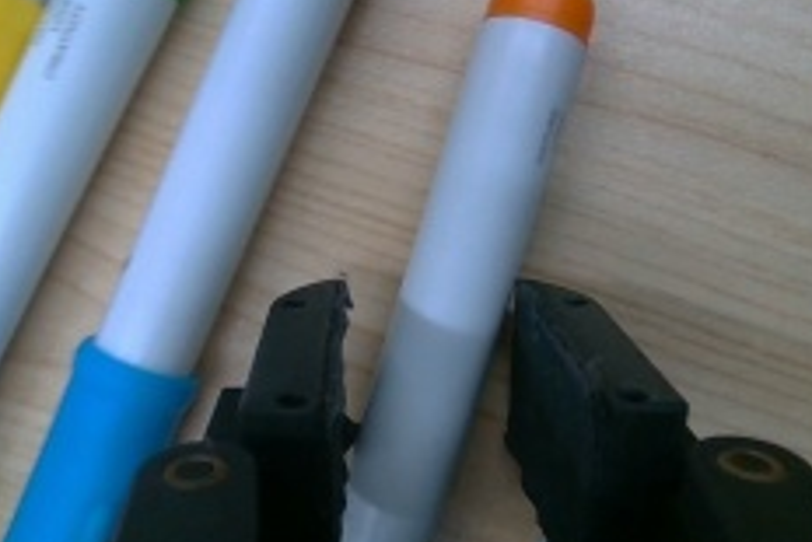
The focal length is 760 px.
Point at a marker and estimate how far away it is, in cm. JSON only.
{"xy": [134, 382], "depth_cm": 10.3}
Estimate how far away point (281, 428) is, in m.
0.068
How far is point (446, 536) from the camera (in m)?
0.114
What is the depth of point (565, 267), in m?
0.112
